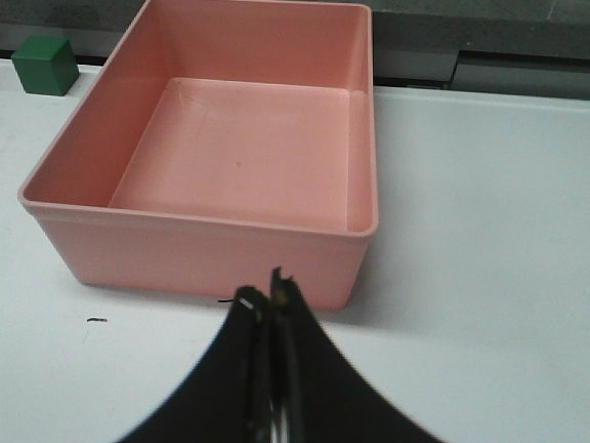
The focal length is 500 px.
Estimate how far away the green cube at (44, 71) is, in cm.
56.1
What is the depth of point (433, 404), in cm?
33.8
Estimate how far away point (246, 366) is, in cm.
8.0
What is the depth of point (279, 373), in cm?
9.1
